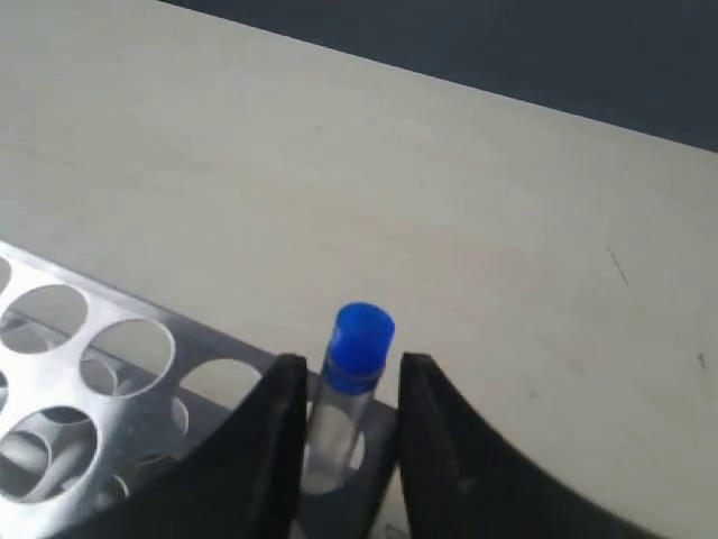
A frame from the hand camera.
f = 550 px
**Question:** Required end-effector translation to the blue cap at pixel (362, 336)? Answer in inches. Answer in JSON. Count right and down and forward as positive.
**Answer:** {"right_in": 0.1, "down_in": -0.7, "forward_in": -0.3}

